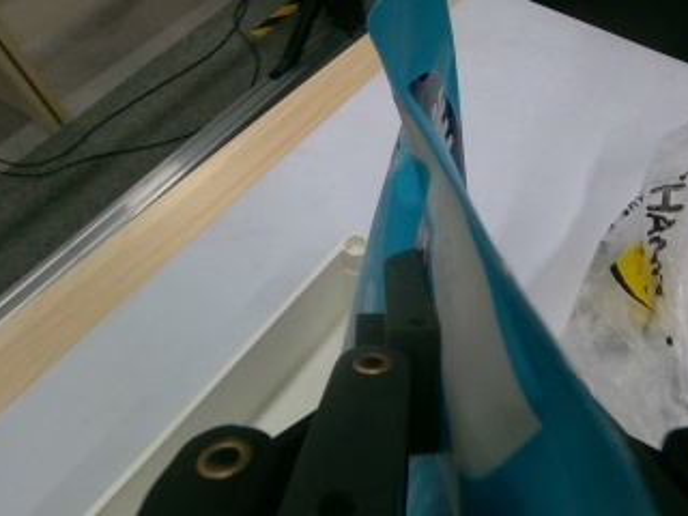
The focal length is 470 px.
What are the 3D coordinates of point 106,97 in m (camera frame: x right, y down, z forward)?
(-0.721, -0.489, 1.474)

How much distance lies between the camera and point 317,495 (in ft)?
0.161

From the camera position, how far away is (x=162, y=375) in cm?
37.2

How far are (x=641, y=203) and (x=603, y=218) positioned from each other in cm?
6.0

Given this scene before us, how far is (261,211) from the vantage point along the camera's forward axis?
0.443 meters

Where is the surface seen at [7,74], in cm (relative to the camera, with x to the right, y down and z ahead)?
(-85.7, -47.1, 125.4)

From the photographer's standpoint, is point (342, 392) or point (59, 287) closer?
point (342, 392)

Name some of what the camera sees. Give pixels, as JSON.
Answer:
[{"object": "pouch", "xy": [482, 355]}]

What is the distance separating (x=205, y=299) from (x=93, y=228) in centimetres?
99.0

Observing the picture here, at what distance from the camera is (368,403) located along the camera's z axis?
0.207 feet

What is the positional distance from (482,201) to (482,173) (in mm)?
36

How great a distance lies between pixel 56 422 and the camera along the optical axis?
0.357 metres

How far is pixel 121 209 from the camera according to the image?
126.6 centimetres

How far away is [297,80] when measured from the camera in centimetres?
149.7

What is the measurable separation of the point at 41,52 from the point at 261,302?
1.613m

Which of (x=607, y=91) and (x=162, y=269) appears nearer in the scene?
(x=162, y=269)

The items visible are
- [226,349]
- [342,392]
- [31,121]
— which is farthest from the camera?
[31,121]

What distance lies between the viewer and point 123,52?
1578 mm
